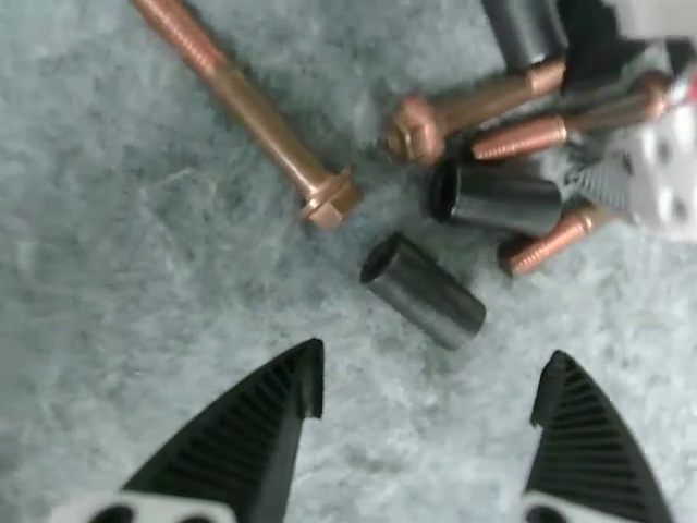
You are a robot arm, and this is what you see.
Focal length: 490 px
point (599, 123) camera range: 5 inches.
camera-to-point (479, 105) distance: 6 inches.
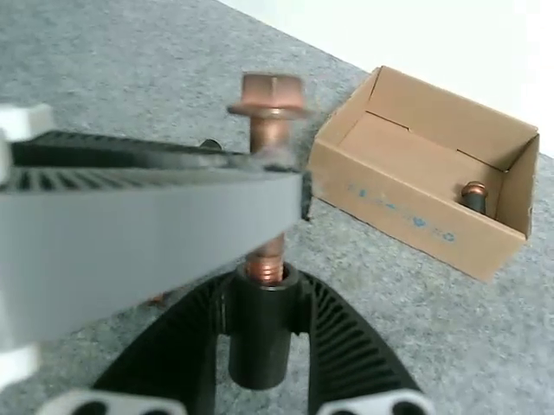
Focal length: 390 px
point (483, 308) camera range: 10 inches.
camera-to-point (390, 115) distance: 16 inches.
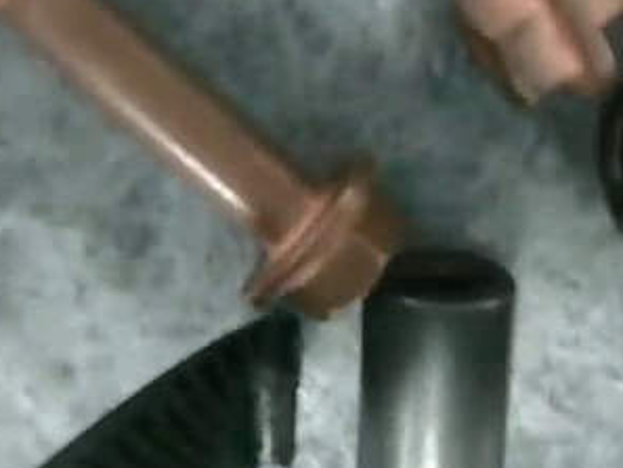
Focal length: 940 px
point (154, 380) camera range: 4 inches.
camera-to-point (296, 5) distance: 4 inches.
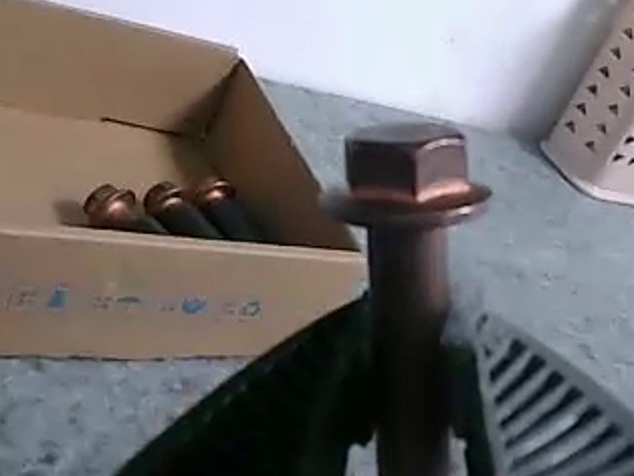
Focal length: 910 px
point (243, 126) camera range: 17 inches.
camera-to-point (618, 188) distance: 26 inches.
